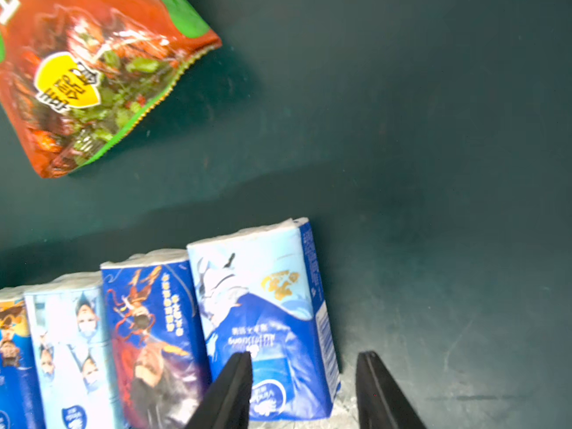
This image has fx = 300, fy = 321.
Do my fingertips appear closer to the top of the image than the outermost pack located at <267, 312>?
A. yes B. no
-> B
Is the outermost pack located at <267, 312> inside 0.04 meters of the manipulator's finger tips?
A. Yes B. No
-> A
